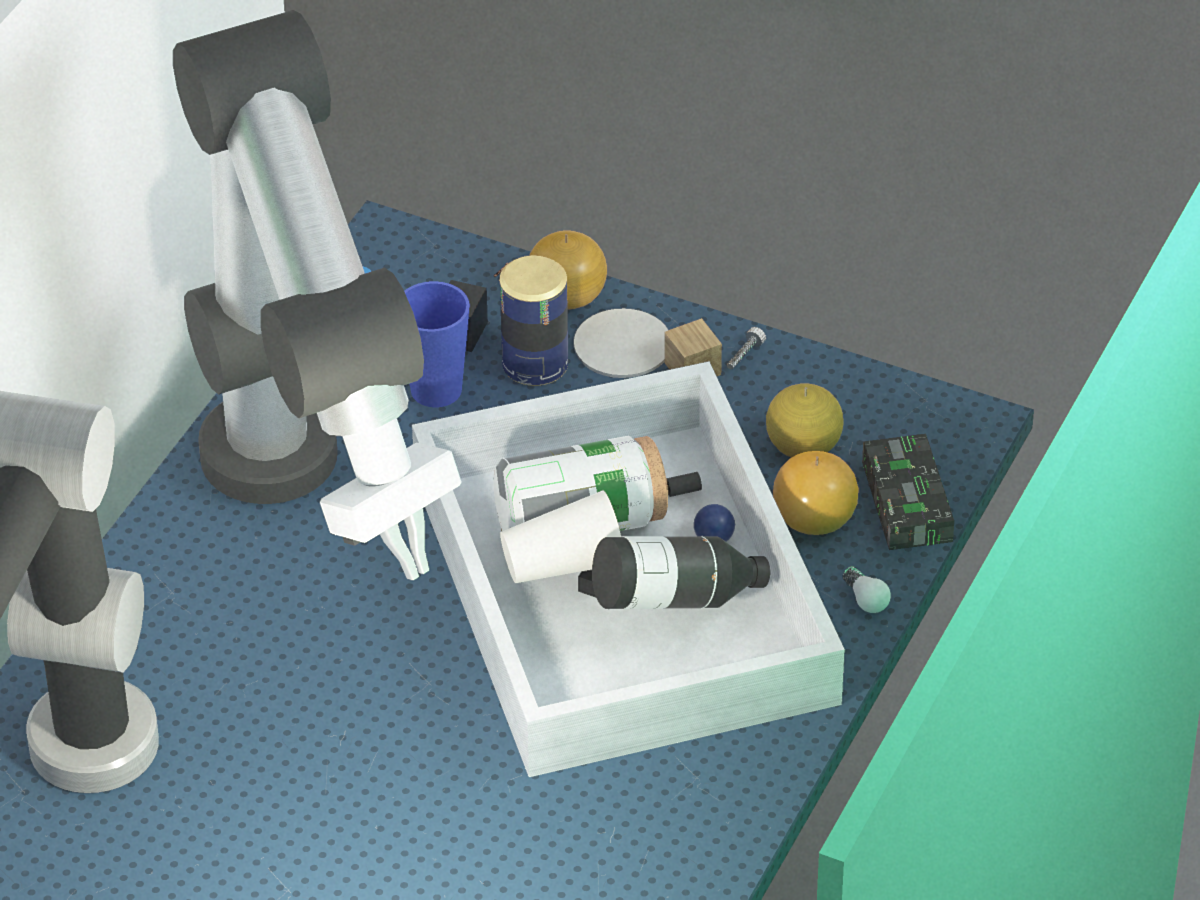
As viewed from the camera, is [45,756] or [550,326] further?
[550,326]

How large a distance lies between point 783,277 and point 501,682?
181.2cm

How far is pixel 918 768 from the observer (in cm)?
318.4

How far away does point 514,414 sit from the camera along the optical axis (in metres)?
4.003

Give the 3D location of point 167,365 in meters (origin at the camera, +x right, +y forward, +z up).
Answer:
(-0.440, 4.228, 0.086)

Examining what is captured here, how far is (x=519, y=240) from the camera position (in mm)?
5589

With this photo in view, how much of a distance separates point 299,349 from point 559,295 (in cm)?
59.3

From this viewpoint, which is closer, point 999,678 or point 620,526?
point 999,678

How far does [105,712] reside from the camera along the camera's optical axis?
372.5 cm

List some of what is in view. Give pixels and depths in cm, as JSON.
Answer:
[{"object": "bolt", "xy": [752, 340], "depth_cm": 416.5}, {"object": "cup", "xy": [559, 539], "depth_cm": 385.2}]

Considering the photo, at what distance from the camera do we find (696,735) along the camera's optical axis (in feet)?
12.467

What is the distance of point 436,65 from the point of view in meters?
5.855

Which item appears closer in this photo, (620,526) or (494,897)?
(494,897)

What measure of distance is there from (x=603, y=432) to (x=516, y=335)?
0.133 metres

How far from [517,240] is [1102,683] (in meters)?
1.969

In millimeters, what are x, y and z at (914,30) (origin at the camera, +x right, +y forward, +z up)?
(447, 5904, 596)

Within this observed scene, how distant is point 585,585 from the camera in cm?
392.1

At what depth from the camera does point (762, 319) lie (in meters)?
5.474
